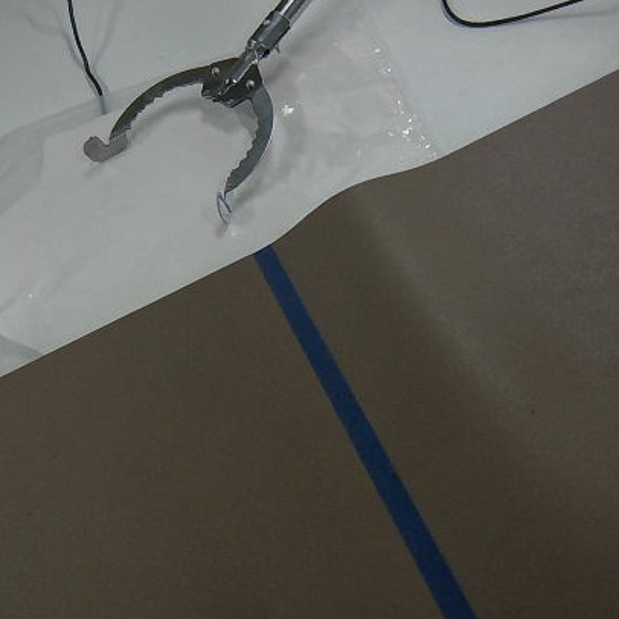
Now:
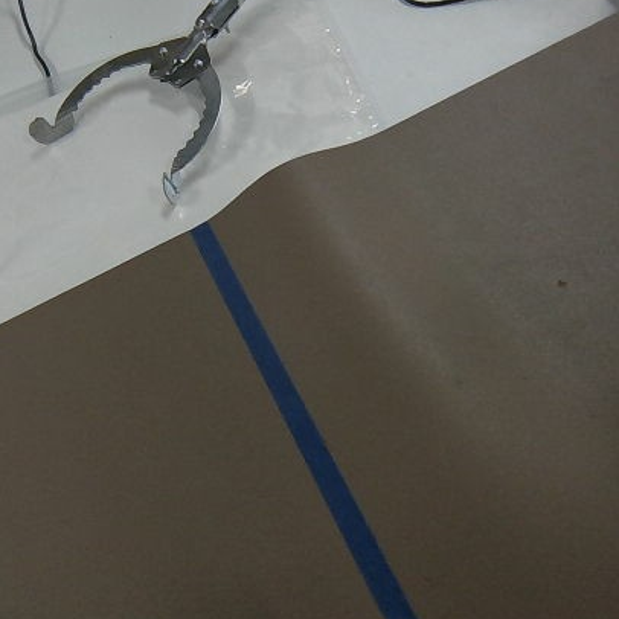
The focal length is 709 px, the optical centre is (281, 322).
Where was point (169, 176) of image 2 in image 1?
[223, 195]
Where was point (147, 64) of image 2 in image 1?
[198, 84]
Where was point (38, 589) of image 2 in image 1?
[112, 609]
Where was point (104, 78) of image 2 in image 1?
[156, 97]
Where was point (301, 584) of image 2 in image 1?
[374, 611]
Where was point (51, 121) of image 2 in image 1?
[104, 140]
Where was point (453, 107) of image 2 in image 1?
[517, 133]
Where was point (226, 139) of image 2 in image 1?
[278, 159]
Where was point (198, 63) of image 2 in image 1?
[250, 83]
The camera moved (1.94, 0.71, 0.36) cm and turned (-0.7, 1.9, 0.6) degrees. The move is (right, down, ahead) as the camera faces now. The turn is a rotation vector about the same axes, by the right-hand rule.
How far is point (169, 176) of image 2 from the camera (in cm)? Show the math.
In image 1: (223, 195)
Lens distortion: small
Without the rotation = (223, 195) rotated by (0.7, -1.9, -0.6) degrees = (198, 186)
Shift in x = 198 - 169 = 29 px
Pixels from centre = 198 - 281 = -83 px
Depth = (focal length * move right - pixels from centre * move ahead) / shift = (709 * 1.94 - (-83) * 0.36) / 29 = (1375.46 - (-29.88)) / 29 = 1405.34 / 29 = 48.5 cm
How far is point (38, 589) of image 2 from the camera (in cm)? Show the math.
In image 1: (112, 609)
Lens distortion: small
Without the rotation = (112, 609) rotated by (0.7, -1.9, -0.6) degrees = (91, 603)
Shift in x = 91 - 38 = 53 px
Pixels from centre = 91 - 281 = -190 px
Depth = (focal length * move right - pixels from centre * move ahead) / shift = (709 * 1.94 - (-190) * 0.36) / 53 = (1375.46 - (-68.4)) / 53 = 1443.86 / 53 = 27.2 cm
